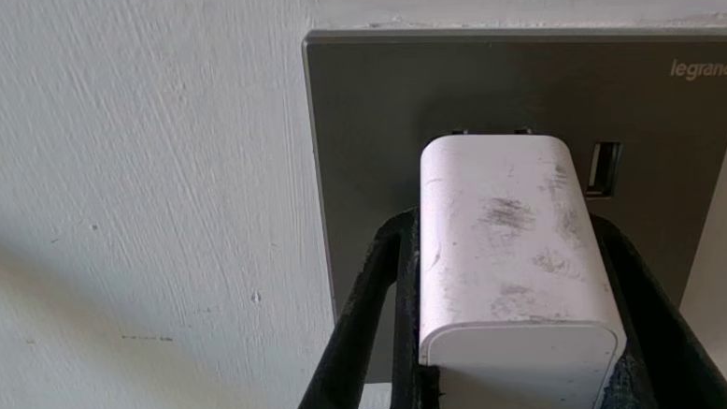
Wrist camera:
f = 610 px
Input: Which is farther away in this picture, pixel (x=237, y=386) or pixel (x=102, y=223)?
Output: My answer is pixel (x=237, y=386).
Input: Is pixel (x=137, y=161) or is pixel (x=642, y=63) the farther one from the camera?
Output: Pixel (x=137, y=161), it's more distant.
Input: More than 30 centimeters between the camera and pixel (x=107, y=142)?
Output: No.
Input: closer one? pixel (x=472, y=264) / pixel (x=261, y=127)
Output: Pixel (x=472, y=264) is closer to the camera.
Input: Pixel (x=107, y=142) is how far from pixel (x=261, y=127)?
Output: About 3 centimeters apart.
Input: Estimate the distance that separates pixel (x=642, y=63) and pixel (x=237, y=386).
Output: Best guess: 13 centimeters.
